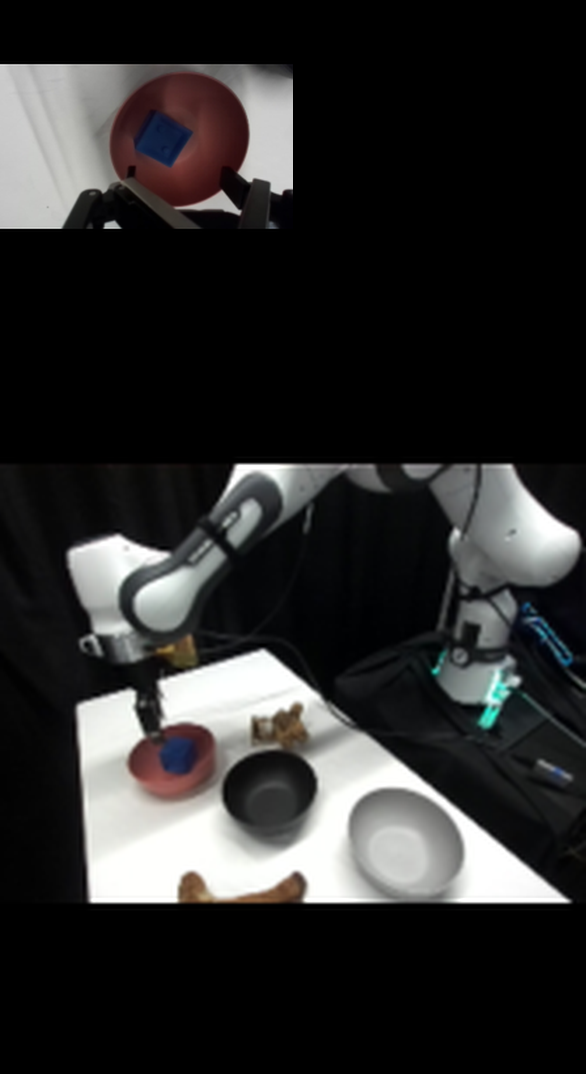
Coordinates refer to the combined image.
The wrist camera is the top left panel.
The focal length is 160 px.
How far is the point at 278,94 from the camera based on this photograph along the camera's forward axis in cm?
24.5

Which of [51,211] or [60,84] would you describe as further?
[51,211]

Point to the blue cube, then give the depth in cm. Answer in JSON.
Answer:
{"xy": [164, 137], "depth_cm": 21.3}

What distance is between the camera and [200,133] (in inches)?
9.82

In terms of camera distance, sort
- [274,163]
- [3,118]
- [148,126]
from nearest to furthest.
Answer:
[148,126]
[3,118]
[274,163]

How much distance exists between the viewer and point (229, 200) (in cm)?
29.8

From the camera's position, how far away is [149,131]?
0.686 feet

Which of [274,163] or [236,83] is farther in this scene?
[274,163]

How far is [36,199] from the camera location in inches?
10.91

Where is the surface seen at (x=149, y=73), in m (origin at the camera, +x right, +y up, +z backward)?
(0.004, 0.107, -0.226)

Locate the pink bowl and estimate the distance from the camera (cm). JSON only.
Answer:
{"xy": [216, 124], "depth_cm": 23.3}

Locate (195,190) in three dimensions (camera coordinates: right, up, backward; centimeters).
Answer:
(7.4, -6.4, -24.2)

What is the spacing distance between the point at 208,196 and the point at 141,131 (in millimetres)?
134

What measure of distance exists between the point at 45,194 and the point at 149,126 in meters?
0.22

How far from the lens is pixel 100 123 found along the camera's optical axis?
0.799 feet

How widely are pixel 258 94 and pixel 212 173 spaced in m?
0.14

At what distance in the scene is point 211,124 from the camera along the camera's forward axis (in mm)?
238

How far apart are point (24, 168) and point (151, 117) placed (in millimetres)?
224

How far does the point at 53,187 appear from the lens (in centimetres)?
27.2
